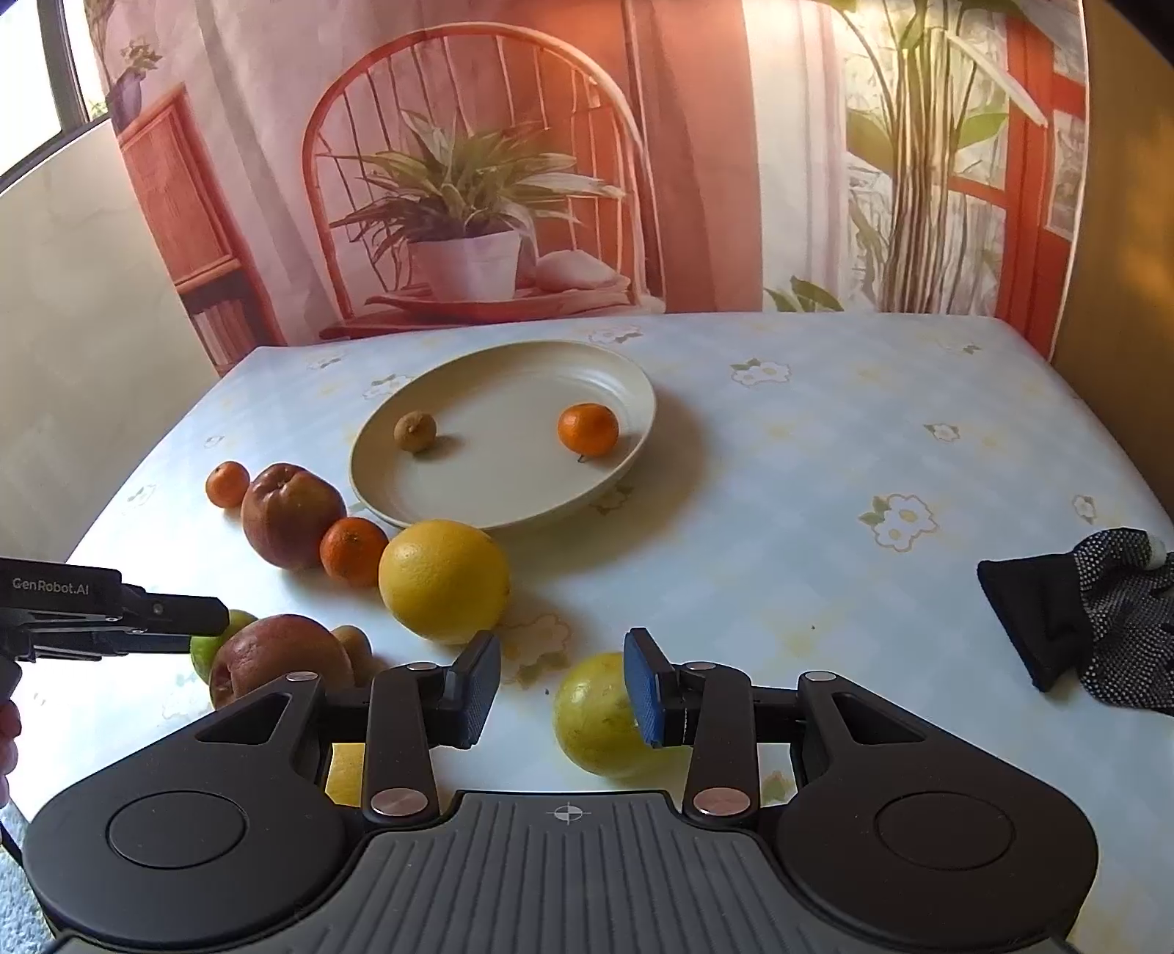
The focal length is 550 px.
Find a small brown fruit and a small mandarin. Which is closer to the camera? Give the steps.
Small brown fruit: at (416, 431), depth ~ 34.8 cm
Small mandarin: at (588, 430), depth ~ 30.9 cm
Comparison: 30.9 < 34.8
Answer: small mandarin
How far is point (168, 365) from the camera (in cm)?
86.1
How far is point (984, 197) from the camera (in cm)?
36.3
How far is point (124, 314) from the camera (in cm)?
74.4
